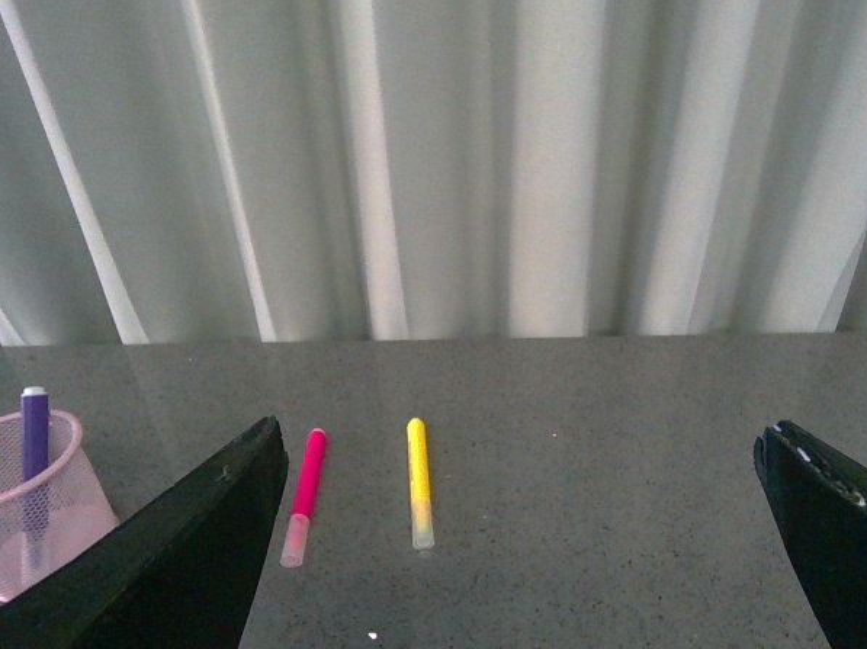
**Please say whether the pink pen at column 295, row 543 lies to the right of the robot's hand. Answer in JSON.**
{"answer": false}

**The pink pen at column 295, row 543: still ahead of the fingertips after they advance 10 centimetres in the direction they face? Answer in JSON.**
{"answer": true}

